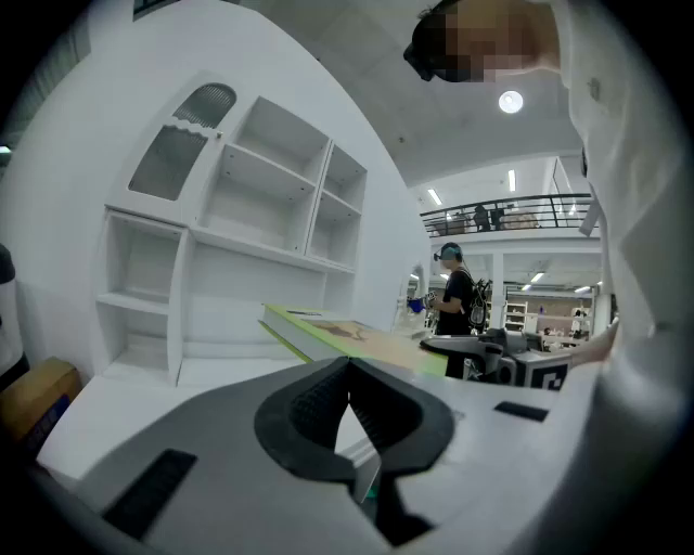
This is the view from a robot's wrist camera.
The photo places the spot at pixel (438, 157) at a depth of 416.3 cm.
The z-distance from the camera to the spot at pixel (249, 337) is 69.7 cm.
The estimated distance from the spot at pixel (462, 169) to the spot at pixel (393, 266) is 506.0 cm.
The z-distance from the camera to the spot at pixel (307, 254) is 63.9 cm.
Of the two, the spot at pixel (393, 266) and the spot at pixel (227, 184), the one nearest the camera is the spot at pixel (227, 184).
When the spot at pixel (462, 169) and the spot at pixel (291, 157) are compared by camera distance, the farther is the spot at pixel (462, 169).
